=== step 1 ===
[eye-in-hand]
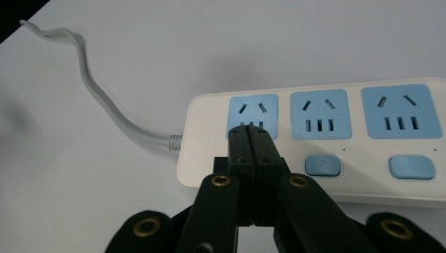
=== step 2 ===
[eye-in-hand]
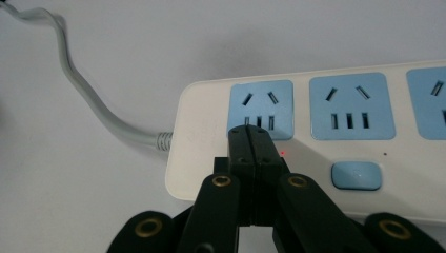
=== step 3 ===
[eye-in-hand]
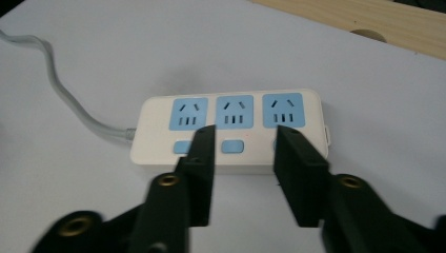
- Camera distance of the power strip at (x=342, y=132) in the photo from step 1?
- Approx. 0.132 metres
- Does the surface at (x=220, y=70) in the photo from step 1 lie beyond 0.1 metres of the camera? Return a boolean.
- True
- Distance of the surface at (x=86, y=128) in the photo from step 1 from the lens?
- Approx. 0.239 metres
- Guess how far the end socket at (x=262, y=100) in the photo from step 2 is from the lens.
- Approx. 0.121 metres
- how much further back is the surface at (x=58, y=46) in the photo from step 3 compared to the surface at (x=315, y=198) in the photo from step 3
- Approx. 0.270 metres
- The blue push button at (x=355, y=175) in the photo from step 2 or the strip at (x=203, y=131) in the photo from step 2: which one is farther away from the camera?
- The strip
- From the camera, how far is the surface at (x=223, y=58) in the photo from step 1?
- Approx. 0.222 metres
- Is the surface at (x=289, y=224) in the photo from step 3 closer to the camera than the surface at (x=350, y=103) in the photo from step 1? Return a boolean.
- False
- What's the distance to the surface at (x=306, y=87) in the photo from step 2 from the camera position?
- Approx. 0.116 metres
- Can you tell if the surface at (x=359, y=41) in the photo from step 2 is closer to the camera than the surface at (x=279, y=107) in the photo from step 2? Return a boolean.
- False
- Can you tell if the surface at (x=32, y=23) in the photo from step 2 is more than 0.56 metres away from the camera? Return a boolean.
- False
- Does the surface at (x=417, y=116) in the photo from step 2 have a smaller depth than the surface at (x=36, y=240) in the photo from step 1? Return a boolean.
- True
